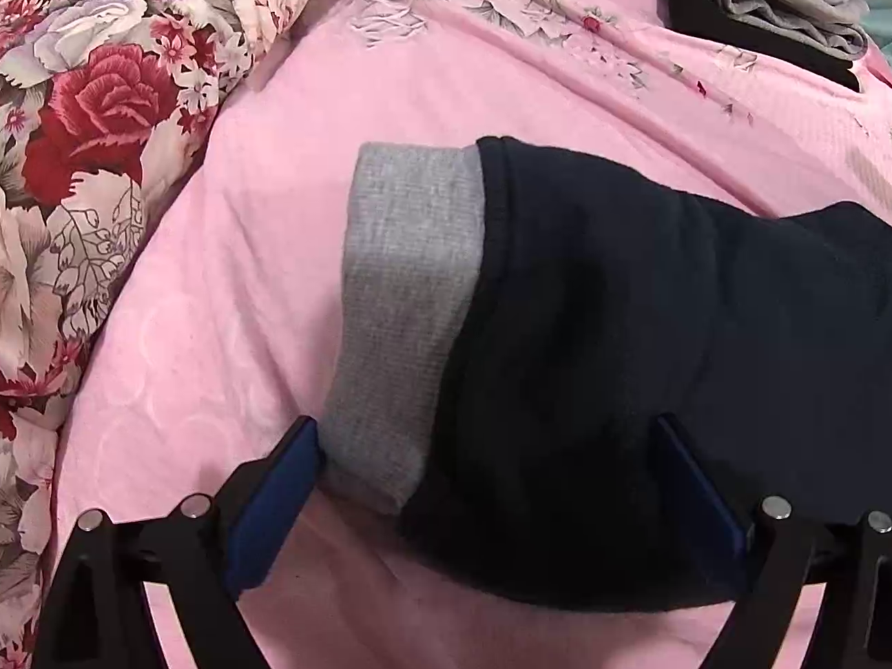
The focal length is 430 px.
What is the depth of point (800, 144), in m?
0.234
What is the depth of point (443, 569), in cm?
10.0
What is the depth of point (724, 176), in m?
0.197
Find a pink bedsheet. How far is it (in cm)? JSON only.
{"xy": [437, 47], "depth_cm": 22.7}
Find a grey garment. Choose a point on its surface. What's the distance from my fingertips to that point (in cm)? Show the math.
Where the fingertips would meet: at (480, 414), depth ≈ 13.1 cm
Grey garment: at (418, 202), depth ≈ 10.7 cm
Ahead = object depth - fingertip depth = 10.7 - 13.1 = -2.4 cm
Right of the fingertips ≈ -1.6 cm
Down from the fingertips ≈ -6.1 cm
Straight-line distance = √(ahead² + right² + down²) = √((-2.4)² + (-1.6)² + (-6.1)²) = 6.7 cm
